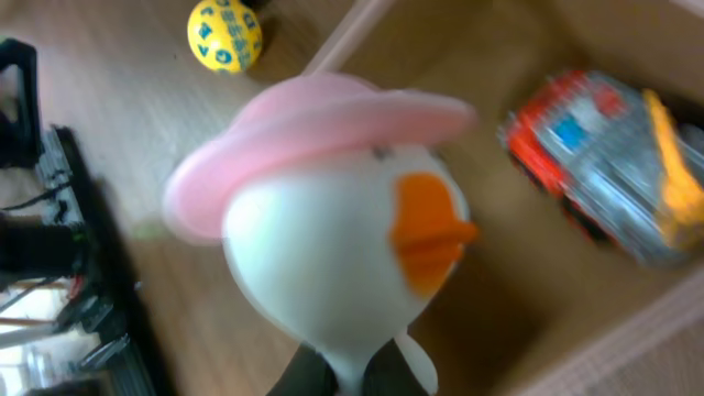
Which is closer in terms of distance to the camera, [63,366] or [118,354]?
[118,354]

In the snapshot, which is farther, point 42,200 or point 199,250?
point 42,200

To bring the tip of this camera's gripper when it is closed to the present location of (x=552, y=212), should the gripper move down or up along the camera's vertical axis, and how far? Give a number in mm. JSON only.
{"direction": "up", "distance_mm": 24}

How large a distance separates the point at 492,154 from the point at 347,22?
0.570ft

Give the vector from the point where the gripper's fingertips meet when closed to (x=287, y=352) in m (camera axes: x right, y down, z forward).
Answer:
(-0.054, 0.102, 0.218)

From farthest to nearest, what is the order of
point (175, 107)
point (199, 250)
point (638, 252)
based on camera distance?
point (175, 107) > point (199, 250) > point (638, 252)

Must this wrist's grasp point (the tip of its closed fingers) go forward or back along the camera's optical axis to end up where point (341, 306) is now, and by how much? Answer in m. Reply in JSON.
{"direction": "back", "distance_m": 0.023}

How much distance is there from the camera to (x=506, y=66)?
248 mm

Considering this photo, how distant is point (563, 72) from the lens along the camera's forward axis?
231 mm

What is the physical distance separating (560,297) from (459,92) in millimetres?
154

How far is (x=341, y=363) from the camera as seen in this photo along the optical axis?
0.070m

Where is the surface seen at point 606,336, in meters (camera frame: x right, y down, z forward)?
(0.153, 0.083, 0.209)

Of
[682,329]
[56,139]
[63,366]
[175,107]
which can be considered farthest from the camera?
[56,139]

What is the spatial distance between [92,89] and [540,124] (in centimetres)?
57.2

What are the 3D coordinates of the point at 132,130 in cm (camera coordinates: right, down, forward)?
(-27.3, -8.4, 44.8)

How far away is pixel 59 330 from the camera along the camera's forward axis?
0.448m

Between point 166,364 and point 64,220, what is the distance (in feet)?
0.760

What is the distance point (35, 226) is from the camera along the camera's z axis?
0.383 meters

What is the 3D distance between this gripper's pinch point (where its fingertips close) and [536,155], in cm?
14.6

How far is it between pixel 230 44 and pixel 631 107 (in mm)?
296

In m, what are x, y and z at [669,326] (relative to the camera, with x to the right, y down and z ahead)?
(0.179, 0.072, 0.197)

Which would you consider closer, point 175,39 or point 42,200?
point 175,39

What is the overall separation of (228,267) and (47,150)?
35.4 cm

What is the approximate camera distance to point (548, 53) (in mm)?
236

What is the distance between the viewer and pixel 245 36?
1.044 ft

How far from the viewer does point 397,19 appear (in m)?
0.290

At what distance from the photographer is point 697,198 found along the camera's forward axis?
0.139 m
